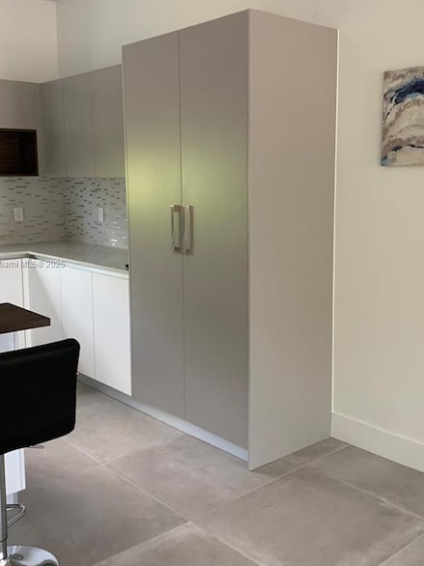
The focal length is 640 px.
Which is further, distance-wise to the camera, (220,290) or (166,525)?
(220,290)

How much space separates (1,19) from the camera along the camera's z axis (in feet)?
16.3

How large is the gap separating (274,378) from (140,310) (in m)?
0.95

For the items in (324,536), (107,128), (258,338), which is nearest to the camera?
(324,536)

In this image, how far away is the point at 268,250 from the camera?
9.82 feet

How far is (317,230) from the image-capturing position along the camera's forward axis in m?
3.19

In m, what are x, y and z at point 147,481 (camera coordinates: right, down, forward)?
(-0.30, 0.92, 3.03)

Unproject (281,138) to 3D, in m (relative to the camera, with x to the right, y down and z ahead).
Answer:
(0.32, -0.67, 2.95)

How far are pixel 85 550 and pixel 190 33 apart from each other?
2328mm

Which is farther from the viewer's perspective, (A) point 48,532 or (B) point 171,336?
(B) point 171,336

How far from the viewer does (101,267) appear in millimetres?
3968

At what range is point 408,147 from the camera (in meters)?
2.85

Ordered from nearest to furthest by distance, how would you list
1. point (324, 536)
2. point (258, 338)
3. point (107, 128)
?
point (324, 536) → point (258, 338) → point (107, 128)

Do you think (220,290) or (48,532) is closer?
(48,532)

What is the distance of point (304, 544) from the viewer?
2476mm

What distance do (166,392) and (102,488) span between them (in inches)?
28.6

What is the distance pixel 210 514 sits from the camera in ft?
8.90

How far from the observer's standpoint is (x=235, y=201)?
295 cm

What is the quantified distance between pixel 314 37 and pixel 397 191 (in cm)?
84

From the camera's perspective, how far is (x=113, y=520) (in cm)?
270

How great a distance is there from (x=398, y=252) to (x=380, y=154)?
48 centimetres

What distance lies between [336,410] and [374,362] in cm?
39

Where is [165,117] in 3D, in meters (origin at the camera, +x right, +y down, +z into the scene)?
(-0.24, -0.86, 3.30)
